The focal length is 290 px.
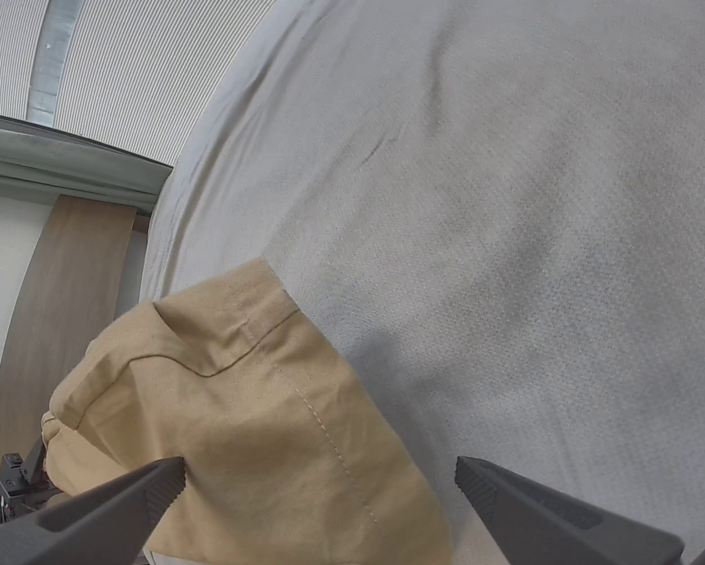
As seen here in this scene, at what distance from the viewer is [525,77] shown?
13.1 centimetres

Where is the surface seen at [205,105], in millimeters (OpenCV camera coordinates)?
(-575, -740, 1017)

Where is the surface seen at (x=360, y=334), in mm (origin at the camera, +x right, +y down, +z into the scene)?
(5, 31, 176)

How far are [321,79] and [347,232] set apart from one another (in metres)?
0.21

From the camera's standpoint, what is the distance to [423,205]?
0.16m

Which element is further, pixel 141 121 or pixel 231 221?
pixel 141 121

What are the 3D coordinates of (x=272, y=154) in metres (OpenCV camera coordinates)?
(-0.091, -0.153, 0.327)

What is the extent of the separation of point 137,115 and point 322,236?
1.28 m

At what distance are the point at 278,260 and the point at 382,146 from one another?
0.13m

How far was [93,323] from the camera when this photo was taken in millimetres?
814

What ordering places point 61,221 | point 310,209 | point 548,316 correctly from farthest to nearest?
1. point 61,221
2. point 310,209
3. point 548,316

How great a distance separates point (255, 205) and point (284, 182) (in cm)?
6.1

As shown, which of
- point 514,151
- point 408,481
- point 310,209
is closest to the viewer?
point 408,481

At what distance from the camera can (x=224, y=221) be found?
39.2 centimetres

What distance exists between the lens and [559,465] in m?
0.09

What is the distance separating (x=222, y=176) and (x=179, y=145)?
0.95 metres

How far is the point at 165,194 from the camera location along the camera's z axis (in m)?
1.02

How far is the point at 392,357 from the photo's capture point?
0.514ft

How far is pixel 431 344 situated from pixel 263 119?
0.39 m

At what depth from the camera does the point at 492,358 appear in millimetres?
120

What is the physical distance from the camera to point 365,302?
179 millimetres

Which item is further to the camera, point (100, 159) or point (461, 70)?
point (100, 159)

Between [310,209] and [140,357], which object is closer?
[140,357]
